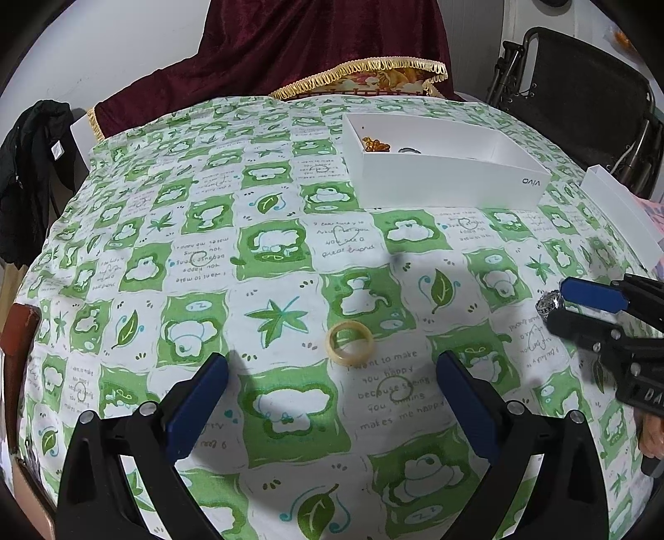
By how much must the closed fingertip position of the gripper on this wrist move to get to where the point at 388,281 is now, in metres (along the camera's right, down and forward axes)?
(0.031, -0.035, 0.009)

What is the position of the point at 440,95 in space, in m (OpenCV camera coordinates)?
(0.243, -0.421, 0.423)

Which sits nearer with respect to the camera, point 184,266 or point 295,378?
point 295,378

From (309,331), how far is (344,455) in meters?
0.061

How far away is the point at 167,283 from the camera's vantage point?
137 millimetres

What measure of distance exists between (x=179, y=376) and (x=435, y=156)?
20.0cm

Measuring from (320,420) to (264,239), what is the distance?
112mm

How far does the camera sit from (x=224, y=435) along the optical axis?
90 millimetres

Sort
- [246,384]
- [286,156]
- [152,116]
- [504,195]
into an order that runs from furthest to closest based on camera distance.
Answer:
[152,116] → [286,156] → [504,195] → [246,384]

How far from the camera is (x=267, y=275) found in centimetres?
14.2

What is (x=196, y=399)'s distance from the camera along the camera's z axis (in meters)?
0.076

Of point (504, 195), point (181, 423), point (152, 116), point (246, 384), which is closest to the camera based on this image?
point (181, 423)

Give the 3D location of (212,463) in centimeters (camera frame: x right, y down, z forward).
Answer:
(-5.2, 7.8, 8.1)

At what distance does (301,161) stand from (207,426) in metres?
0.223

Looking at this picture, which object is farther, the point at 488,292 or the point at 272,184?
the point at 272,184

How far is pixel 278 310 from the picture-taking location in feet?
0.422

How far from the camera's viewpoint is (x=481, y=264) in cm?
14.7

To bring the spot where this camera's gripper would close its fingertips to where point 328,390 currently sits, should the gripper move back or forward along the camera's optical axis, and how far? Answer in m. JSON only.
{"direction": "back", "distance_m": 0.026}

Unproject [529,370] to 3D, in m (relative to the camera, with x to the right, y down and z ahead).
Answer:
(0.107, 0.048, 0.103)

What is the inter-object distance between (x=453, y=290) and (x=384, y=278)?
0.136ft

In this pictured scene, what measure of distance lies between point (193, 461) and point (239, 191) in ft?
0.625

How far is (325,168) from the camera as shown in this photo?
0.704 ft

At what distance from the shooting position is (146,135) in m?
0.320

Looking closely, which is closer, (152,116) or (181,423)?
(181,423)

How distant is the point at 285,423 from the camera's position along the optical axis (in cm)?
9.5

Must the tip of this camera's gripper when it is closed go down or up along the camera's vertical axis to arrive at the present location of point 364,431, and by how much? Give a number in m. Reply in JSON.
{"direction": "down", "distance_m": 0.027}

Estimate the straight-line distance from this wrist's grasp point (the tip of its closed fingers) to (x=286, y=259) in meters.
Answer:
0.058
